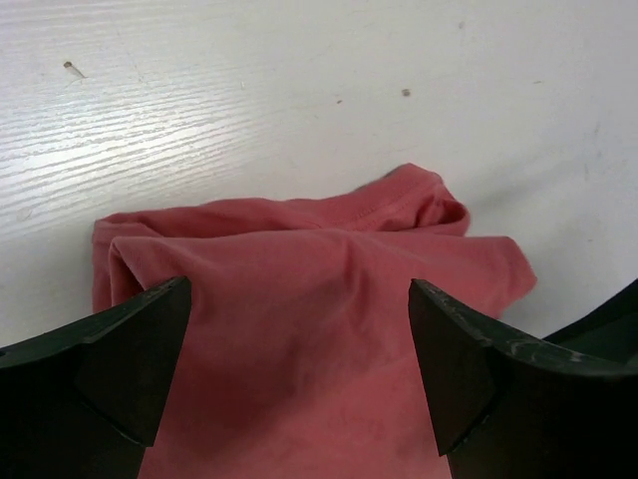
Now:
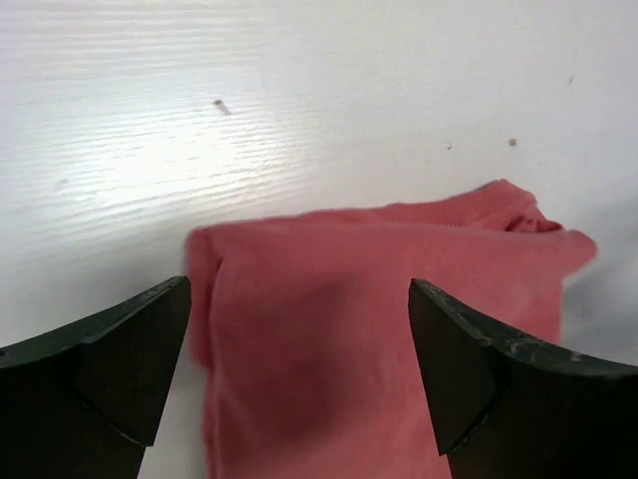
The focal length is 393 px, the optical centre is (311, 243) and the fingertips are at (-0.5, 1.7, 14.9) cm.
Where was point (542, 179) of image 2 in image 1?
[438, 132]
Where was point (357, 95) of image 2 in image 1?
[231, 49]
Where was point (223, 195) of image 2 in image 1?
[89, 167]
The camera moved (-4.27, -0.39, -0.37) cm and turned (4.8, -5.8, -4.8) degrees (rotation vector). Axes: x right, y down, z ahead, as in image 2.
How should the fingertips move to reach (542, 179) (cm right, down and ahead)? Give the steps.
In image 1: (438, 132)
Lens distortion: small
Corrected for the turn = (438, 132) rotated by (-4.8, 5.8, 4.8) degrees = (488, 176)
Parallax in x = 488 - 542 = -54 px
Pixels from centre = 488 - 311 = 177 px
Depth = (focal length * move right - pixels from centre * move ahead) / parallax = (393 * (-4.27) - 177 * (-0.37)) / (-54) = (-1678.11 - (-65.49)) / (-54) = -1612.62 / (-54) = 29.9 cm
Right of the camera: about 17.9 cm
Down from the camera: about -4.9 cm
Offset = (right, down, depth) - fingertips = (17.9, -4.9, 29.9) - (-0.5, 1.7, 14.9) = (18.4, -6.6, 15.0) cm
Between the fingers? no
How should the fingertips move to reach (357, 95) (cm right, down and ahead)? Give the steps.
In image 1: (231, 49)
Lens distortion: small
Corrected for the turn = (231, 49) rotated by (-4.8, 5.8, 4.8) degrees = (288, 87)
Parallax in x = 288 - 357 = -69 px
Pixels from centre = 288 - 311 = -23 px
Depth = (focal length * move right - pixels from centre * move ahead) / parallax = (393 * (-4.27) - (-23) * (-0.37)) / (-69) = (-1678.11 - 8.51) / (-69) = -1686.62 / (-69) = 24.4 cm
Right of the camera = (x - centre x) * depth / focal length = (357 - 311) * 24.4 / 393 = 2.9 cm
Down from the camera = (y - centre y) * depth / focal length = (95 - 243) * 24.4 / 393 = -9.2 cm
Offset = (right, down, depth) - fingertips = (2.9, -9.2, 24.4) - (-0.5, 1.7, 14.9) = (3.4, -10.9, 9.5) cm
Between the fingers? no
